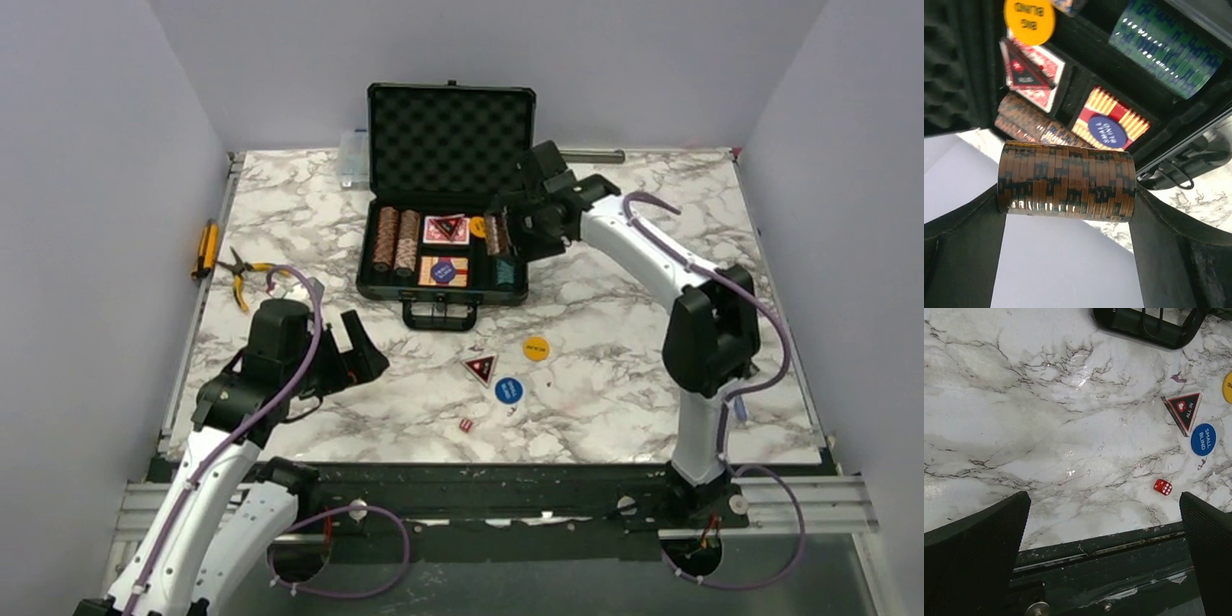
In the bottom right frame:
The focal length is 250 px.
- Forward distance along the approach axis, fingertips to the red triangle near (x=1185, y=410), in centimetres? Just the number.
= 19.5
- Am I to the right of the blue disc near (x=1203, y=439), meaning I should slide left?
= No.
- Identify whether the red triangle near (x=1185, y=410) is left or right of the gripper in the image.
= right
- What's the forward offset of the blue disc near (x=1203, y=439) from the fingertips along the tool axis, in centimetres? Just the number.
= 18.8
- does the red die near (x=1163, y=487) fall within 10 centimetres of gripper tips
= No.
